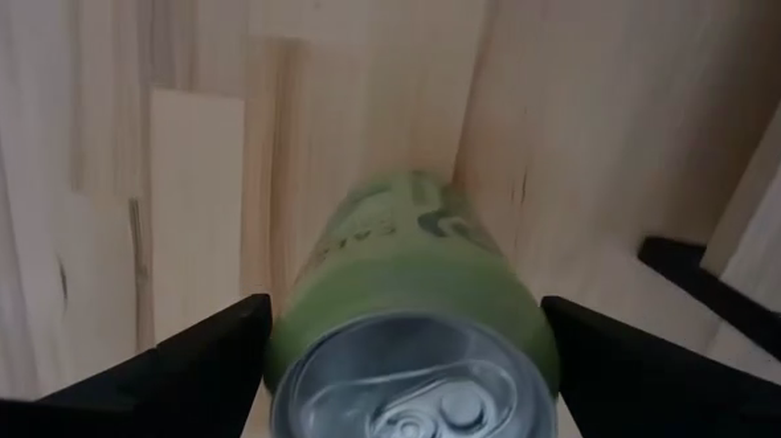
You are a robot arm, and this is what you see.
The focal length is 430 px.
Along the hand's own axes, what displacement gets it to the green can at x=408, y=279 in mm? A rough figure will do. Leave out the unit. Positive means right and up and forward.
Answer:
(-3, +20, -20)
